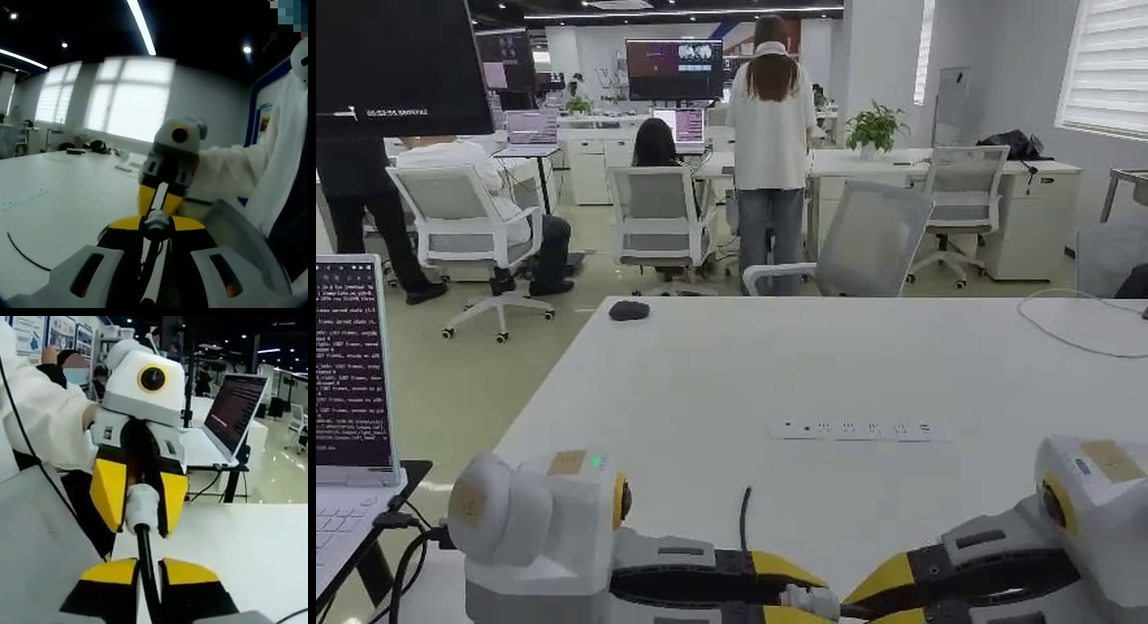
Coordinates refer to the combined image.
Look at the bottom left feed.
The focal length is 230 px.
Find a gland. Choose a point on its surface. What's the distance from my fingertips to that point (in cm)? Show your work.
Where the fingertips would meet: at (160, 562), depth ≈ 12.5 cm
Gland: at (141, 506), depth ≈ 12.5 cm
Forward = object depth - fingertip depth = 12.5 - 12.5 = 0.0 cm
Right of the fingertips ≈ -1.1 cm
Down from the fingertips ≈ -3.4 cm
Total distance = √(forward² + right² + down²) = √(0.0² + (-1.1)² + (-3.4)²) = 3.6 cm
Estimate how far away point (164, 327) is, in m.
1.236
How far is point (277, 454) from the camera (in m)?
3.628
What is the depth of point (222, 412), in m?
0.721
